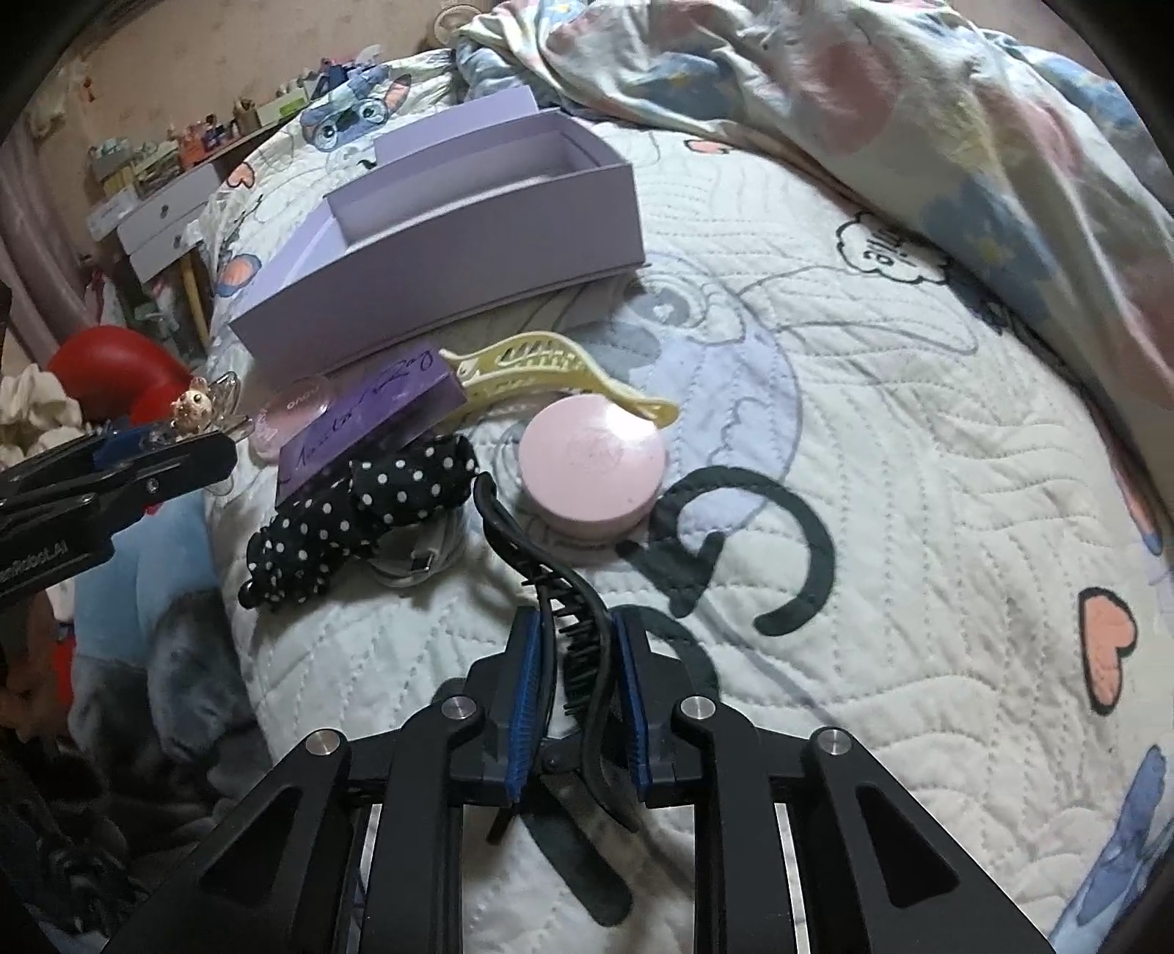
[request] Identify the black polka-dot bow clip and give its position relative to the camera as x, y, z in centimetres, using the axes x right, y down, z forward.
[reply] (-8.7, 1.0, 13.1)
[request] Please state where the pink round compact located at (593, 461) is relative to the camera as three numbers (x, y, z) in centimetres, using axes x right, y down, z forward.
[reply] (0.5, -1.3, 14.9)
